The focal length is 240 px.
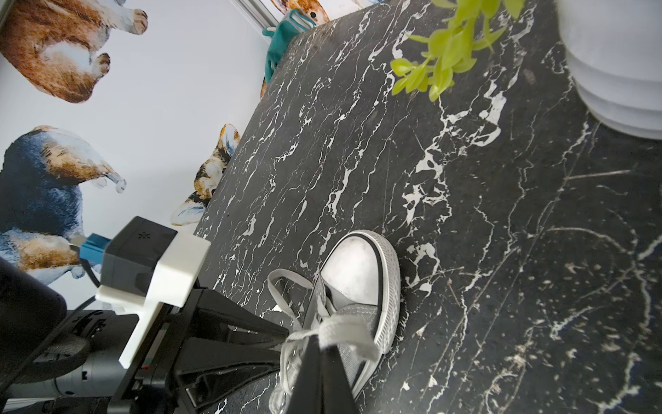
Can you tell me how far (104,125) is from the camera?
0.490 metres

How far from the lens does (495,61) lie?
0.240 m

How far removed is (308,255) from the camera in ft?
1.016

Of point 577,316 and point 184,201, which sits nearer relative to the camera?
point 577,316

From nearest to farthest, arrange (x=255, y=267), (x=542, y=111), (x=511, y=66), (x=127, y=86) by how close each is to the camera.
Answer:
(x=542, y=111), (x=511, y=66), (x=255, y=267), (x=127, y=86)

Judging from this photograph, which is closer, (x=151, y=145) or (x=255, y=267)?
(x=255, y=267)

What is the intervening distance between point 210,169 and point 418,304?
2.053 feet

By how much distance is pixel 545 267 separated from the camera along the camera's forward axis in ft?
0.544

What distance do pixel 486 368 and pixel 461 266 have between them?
6.6 centimetres

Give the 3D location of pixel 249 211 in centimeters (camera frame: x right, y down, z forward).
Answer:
(-15.5, 0.8, 44.7)

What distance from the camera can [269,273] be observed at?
339 millimetres

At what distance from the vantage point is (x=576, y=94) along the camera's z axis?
0.621ft

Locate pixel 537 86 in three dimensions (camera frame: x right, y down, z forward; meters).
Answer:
(0.175, -0.095, 0.209)

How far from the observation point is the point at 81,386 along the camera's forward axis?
0.174 m

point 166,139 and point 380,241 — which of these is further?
point 166,139

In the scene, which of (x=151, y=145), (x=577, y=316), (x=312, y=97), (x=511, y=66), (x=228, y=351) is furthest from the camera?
(x=151, y=145)

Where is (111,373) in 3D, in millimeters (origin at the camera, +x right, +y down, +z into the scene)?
(-168, 119, 174)

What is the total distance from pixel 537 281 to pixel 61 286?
828 mm

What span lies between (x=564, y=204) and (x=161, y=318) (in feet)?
0.989

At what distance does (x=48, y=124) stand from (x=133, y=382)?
56.8 centimetres

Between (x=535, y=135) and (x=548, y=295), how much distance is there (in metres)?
0.115

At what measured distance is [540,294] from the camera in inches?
6.40

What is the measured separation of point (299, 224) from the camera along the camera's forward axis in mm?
342
